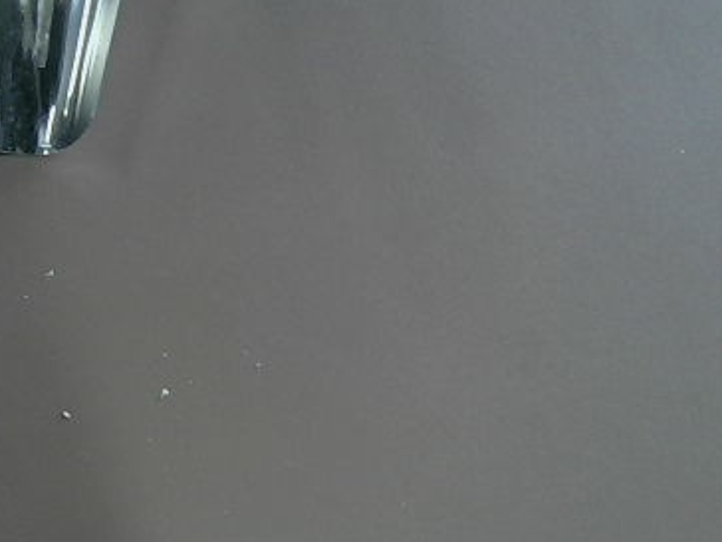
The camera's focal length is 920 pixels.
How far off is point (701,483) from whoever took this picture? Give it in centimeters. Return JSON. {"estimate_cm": 36.5}
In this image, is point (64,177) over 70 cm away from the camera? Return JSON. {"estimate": false}
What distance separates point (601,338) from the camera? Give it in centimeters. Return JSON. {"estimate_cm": 36.5}
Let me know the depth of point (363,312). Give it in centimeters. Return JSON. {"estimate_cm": 35.9}
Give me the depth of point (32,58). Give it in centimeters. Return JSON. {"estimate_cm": 33.6}
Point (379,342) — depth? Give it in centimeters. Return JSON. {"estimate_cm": 35.9}
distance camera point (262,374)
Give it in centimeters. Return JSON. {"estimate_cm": 35.6}
